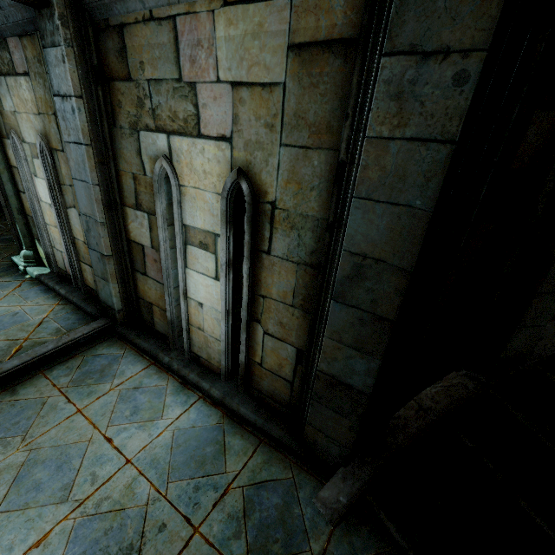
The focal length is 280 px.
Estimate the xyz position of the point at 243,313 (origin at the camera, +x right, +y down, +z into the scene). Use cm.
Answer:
(-36, 38, 290)

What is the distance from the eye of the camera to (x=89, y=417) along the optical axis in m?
3.08

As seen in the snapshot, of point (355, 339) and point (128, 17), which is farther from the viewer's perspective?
point (128, 17)

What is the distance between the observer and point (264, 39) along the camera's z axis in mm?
1907

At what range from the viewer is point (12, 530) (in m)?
2.19

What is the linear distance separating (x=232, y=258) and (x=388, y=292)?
60.8 inches

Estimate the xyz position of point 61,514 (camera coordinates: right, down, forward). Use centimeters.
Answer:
(-180, 197, 231)

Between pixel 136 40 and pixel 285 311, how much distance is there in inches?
111

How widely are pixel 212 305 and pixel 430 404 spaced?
2484mm

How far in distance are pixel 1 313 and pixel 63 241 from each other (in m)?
1.49

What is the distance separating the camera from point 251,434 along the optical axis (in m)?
3.07

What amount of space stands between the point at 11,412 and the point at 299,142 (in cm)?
408

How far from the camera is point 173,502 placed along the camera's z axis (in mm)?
2451

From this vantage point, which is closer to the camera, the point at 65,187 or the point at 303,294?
the point at 303,294

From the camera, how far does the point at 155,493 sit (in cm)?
250

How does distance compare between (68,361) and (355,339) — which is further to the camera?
(68,361)

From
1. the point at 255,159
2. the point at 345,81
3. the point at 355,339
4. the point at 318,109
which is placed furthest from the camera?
the point at 255,159

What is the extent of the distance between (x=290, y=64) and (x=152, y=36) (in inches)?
56.8

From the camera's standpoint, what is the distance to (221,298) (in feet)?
9.86

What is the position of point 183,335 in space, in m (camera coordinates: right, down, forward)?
(-1.25, 0.76, 3.67)

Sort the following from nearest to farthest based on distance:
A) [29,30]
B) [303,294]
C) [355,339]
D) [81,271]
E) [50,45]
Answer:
1. [355,339]
2. [303,294]
3. [50,45]
4. [29,30]
5. [81,271]

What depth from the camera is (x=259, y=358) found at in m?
3.07

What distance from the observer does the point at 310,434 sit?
8.96 ft
